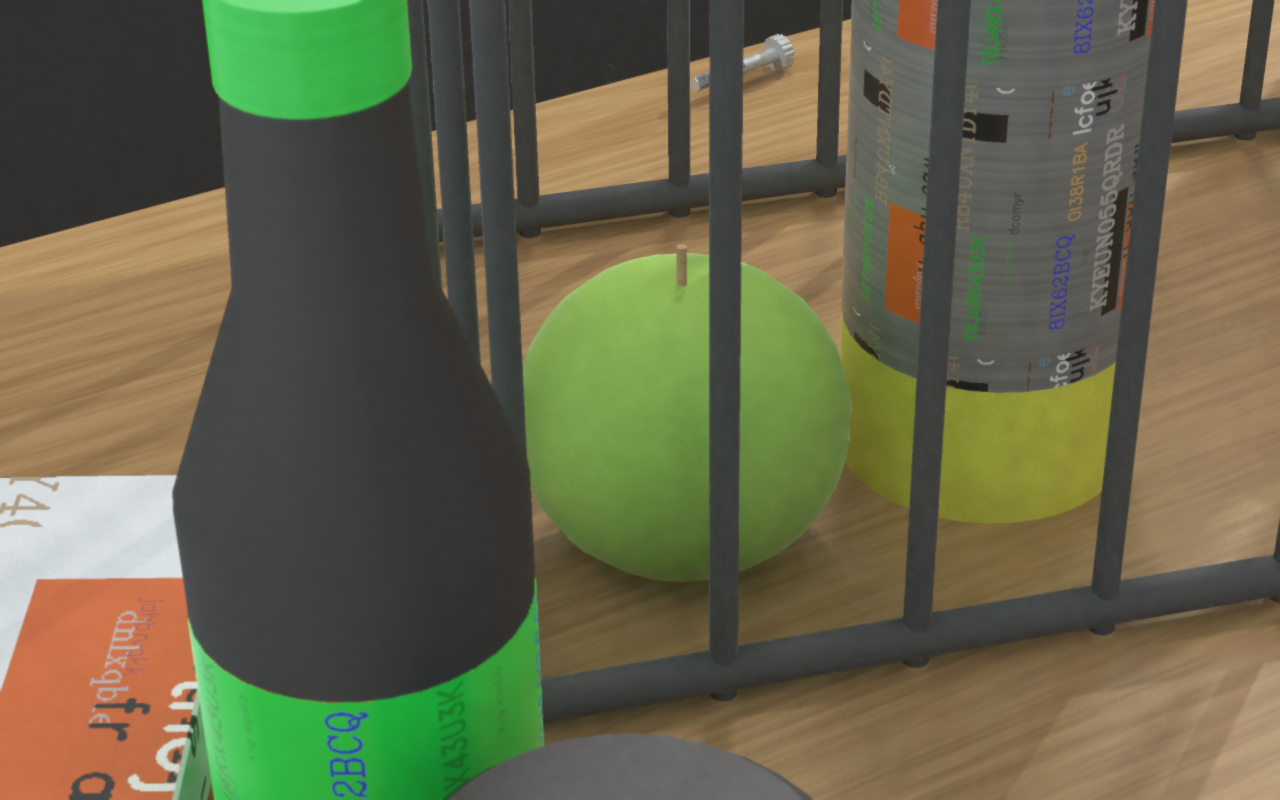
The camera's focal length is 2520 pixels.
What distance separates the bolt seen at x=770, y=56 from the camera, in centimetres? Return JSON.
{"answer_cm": 84.8}
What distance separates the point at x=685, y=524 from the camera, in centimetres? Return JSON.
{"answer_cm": 58.3}
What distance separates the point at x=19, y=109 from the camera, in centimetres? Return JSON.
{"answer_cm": 94.8}
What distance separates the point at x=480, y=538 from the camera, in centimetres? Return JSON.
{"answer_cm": 40.6}
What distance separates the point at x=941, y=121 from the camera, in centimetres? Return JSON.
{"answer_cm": 51.3}
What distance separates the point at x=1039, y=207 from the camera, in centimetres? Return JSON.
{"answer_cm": 58.9}
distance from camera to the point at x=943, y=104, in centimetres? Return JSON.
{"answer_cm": 51.1}
